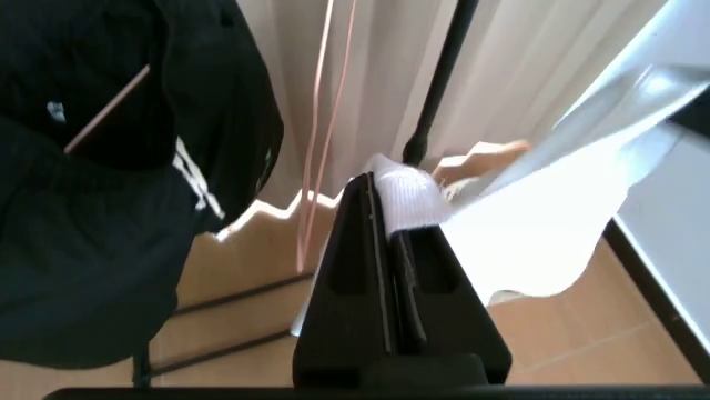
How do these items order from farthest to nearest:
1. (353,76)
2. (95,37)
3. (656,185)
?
1. (656,185)
2. (353,76)
3. (95,37)

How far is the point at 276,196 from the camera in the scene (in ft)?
4.37

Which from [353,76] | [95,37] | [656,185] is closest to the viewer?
[95,37]

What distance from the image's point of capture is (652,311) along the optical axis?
1.34 m

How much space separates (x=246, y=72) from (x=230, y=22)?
0.07 m

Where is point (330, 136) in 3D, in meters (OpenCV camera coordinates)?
(-0.072, -0.194, 1.137)

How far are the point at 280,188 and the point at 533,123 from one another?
1011 millimetres

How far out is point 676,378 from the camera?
1.22 meters

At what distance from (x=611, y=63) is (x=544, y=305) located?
34.07 inches

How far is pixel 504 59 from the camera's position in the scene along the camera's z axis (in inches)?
41.17

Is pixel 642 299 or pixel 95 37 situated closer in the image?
pixel 95 37

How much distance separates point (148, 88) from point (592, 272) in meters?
1.59

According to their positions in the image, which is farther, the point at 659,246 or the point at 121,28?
the point at 659,246

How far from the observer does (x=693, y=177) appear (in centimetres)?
111.5

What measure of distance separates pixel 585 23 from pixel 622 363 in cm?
112.2

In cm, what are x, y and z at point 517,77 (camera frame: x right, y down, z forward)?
(51.9, -38.0, 113.8)

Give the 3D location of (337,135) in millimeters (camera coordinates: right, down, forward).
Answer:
(-48, -198, 1143)

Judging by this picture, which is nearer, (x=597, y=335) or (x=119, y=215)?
(x=119, y=215)

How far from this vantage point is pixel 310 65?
0.88 metres

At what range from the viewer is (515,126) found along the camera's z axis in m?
1.40

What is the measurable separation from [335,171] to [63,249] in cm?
102.3

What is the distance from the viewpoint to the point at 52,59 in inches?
12.77

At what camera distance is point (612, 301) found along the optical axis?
134.7cm
